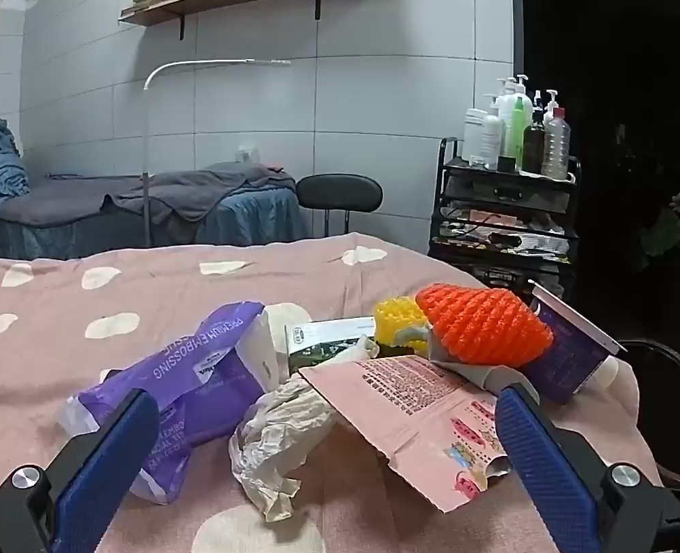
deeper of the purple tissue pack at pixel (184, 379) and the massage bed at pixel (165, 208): The massage bed.
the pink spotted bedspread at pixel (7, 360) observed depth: 343 millimetres.
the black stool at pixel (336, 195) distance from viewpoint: 1457 millimetres.
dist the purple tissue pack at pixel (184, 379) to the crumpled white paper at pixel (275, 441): 58 millimetres.
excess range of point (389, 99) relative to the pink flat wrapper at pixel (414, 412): 1217 millimetres.
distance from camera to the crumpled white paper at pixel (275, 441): 191 millimetres.
